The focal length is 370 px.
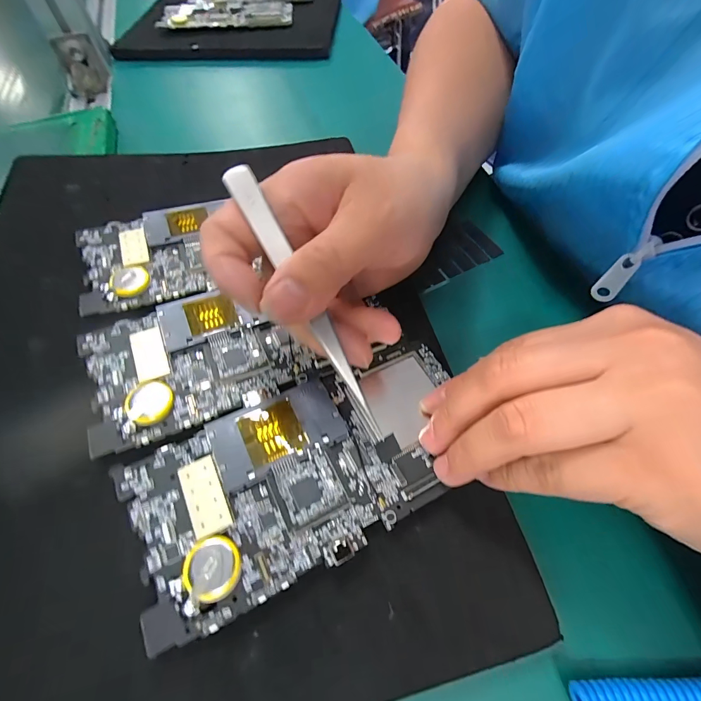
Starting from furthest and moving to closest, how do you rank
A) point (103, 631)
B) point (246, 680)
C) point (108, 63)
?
point (103, 631)
point (108, 63)
point (246, 680)

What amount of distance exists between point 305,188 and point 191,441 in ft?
0.392

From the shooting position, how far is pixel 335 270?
0.463ft

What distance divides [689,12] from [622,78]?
0.029 metres

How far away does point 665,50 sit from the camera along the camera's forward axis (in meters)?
0.159

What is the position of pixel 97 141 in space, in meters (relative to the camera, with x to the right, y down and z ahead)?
(-0.208, -0.172, 0.301)

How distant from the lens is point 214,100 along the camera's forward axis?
16.51 inches

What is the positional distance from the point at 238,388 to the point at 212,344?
30 millimetres

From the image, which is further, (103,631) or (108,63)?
(103,631)

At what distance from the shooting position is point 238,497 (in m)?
0.152

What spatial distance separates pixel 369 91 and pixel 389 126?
5.5 centimetres

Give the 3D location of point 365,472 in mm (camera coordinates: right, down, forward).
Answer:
(7, 54, 162)

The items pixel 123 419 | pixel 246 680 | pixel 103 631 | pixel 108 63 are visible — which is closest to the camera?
pixel 246 680

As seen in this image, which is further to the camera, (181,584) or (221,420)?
(221,420)

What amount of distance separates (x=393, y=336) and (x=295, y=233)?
61 millimetres

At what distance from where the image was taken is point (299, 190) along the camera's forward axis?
0.148 metres

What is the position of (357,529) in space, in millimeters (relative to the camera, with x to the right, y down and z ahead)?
(3, 73, 149)

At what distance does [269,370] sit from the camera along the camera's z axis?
18.4 centimetres

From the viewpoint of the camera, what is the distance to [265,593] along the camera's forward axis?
0.441 ft

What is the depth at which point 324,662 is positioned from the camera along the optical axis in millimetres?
133

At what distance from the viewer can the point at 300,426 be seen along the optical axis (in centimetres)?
16.8

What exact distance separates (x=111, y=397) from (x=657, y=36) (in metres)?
0.291

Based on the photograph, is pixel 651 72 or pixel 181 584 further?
pixel 651 72
